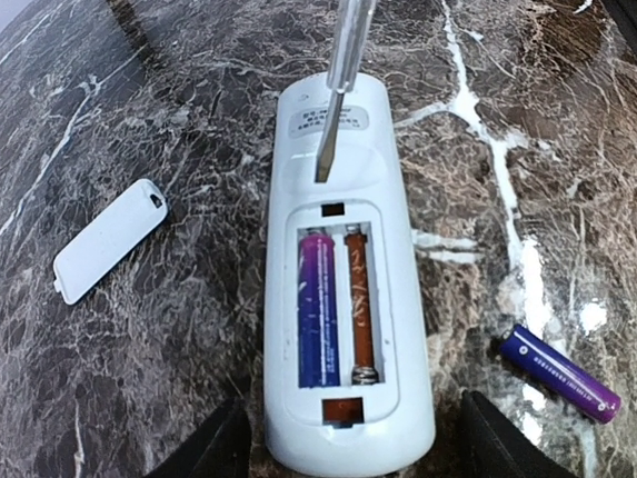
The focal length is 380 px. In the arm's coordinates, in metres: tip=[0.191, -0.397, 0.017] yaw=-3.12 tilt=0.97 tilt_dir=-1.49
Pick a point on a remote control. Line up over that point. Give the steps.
Remote control: pixel (406, 322)
Where the gripper would land: (354, 415)
Gap right in the picture ~ 0.015 m
Gap up in the picture ~ 0.024 m
Picture right, in the arm's axes = (cos(yaw), sin(yaw)) = (cos(-3.12), sin(-3.12)) = (-1.000, -0.022)
Picture up, in the arm's axes = (-sin(yaw), cos(yaw)) = (0.022, -1.000)
Move = gap right * picture right + gap up * picture up = 0.015 * (-1.000, -0.022) + 0.024 * (0.022, -1.000) = (-0.014, -0.024) m
Target = tip + move = (0.191, -0.397) + (-0.014, -0.024) = (0.177, -0.421) m
Length of the move = sqrt((-0.014)**2 + (-0.024)**2) = 0.028 m
Lined up already (within 0.02 m)? 0.028 >= 0.02, so no
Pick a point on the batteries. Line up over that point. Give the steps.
Batteries: pixel (557, 371)
Where the gripper would land: (354, 415)
Gap right in the picture ~ 0.057 m
Gap up in the picture ~ 0.007 m
Picture right, in the arm's axes = (cos(yaw), sin(yaw)) = (cos(-3.12), sin(-3.12)) = (-1.000, -0.022)
Picture up, in the arm's axes = (-sin(yaw), cos(yaw)) = (0.022, -1.000)
Move = gap right * picture right + gap up * picture up = 0.057 * (-1.000, -0.022) + 0.007 * (0.022, -1.000) = (-0.057, -0.008) m
Target = tip + move = (0.191, -0.397) + (-0.057, -0.008) = (0.134, -0.405) m
Length of the move = sqrt((-0.057)**2 + (-0.008)**2) = 0.058 m
Lined up already (within 0.02 m)? 0.058 >= 0.02, so no
